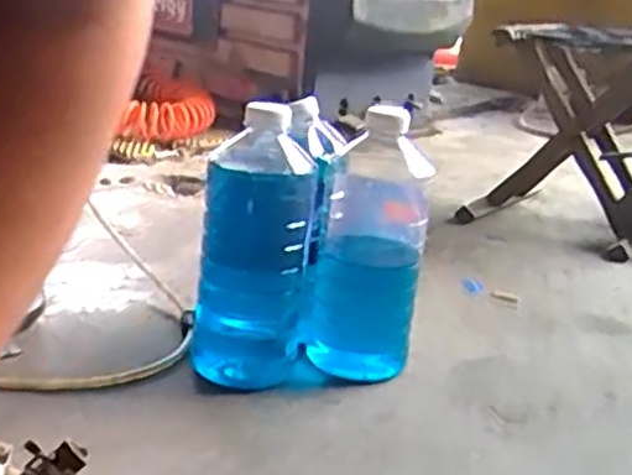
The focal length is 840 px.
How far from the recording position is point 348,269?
82.7cm

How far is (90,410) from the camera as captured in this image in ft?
2.351

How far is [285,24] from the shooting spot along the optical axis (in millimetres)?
1752

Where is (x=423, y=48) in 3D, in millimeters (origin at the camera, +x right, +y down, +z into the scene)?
(241, -424, 1928)

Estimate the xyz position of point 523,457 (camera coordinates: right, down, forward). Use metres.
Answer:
(0.173, 0.183, 0.717)

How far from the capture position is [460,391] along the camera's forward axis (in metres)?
0.805

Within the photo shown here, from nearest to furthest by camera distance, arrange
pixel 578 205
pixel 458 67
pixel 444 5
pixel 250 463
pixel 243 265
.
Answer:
pixel 250 463, pixel 243 265, pixel 578 205, pixel 444 5, pixel 458 67

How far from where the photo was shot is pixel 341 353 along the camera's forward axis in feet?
2.762

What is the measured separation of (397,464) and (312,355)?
0.630 ft

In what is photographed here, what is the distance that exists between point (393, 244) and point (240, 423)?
0.764 ft

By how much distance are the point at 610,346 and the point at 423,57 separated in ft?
3.744

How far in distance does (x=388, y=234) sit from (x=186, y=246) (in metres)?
0.512

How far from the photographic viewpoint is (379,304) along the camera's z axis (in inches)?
32.69

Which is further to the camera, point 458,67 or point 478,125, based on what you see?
point 458,67

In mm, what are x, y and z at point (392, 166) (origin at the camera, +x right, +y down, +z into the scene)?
(73, -68, 813)

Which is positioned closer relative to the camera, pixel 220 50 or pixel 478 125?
pixel 220 50

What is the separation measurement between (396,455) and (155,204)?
75.4 centimetres

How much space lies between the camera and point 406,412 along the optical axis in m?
0.756

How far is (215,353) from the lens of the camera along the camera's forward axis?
78.0cm

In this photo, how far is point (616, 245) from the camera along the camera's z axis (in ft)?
4.145

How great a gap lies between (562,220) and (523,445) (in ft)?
2.538

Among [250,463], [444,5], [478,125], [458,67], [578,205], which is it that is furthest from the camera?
[458,67]
